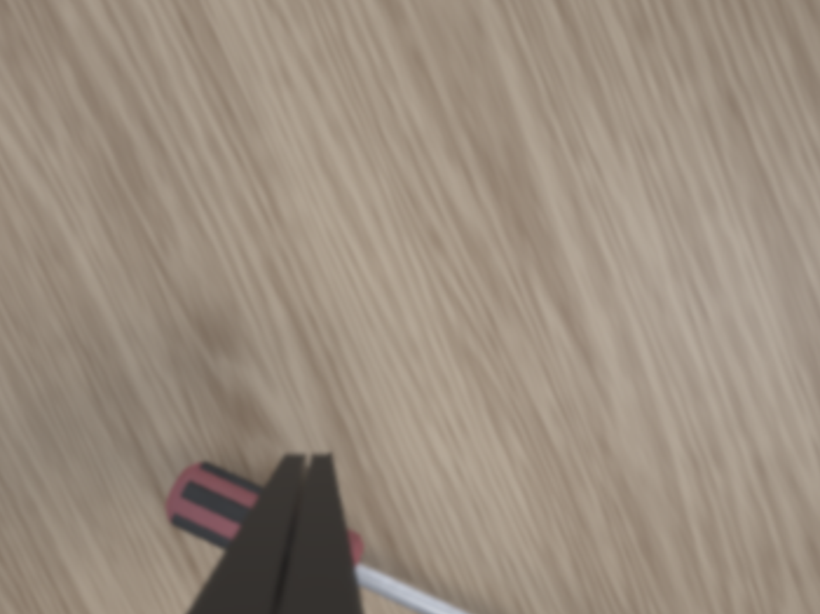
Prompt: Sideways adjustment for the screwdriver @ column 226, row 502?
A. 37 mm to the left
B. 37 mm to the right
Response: A

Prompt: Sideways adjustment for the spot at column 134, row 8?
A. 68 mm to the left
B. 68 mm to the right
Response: A

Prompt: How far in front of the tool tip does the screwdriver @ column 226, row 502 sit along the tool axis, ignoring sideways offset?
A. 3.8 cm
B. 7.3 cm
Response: B

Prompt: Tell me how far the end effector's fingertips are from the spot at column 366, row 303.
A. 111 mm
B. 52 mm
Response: A

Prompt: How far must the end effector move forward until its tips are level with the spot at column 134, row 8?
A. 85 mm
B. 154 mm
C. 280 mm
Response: B

